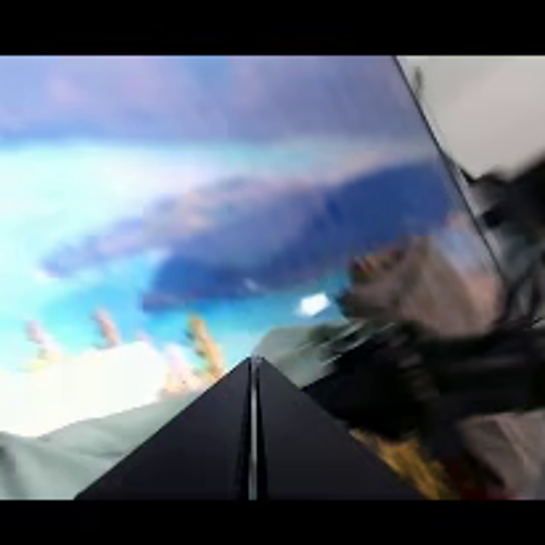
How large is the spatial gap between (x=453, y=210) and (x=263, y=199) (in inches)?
15.28

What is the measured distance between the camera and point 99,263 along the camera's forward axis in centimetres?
65.2

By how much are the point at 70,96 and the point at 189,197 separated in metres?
0.170

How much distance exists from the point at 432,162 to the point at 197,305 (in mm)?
543

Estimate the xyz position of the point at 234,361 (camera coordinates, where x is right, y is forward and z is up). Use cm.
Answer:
(-4.3, 70.8, -9.9)

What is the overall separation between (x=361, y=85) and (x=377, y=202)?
21.0 centimetres

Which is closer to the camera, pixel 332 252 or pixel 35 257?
pixel 35 257

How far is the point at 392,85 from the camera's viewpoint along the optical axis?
3.523 feet

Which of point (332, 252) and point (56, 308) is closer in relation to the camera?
point (56, 308)

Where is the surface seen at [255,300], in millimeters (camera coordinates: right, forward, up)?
(-20, 751, -33)

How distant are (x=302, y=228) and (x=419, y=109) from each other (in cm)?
39.9

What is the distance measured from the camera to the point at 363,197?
3.045ft

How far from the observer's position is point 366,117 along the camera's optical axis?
39.35 inches

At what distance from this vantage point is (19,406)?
561 millimetres

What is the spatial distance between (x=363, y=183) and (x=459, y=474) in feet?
1.384

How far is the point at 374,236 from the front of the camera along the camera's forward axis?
2.994 ft

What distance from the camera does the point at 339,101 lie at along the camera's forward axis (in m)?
0.974

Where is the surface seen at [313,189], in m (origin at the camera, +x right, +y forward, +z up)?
(0.056, 0.872, 0.114)

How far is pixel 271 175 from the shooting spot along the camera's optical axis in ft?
2.734

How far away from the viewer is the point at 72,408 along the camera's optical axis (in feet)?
1.928

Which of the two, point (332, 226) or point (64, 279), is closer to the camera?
point (64, 279)
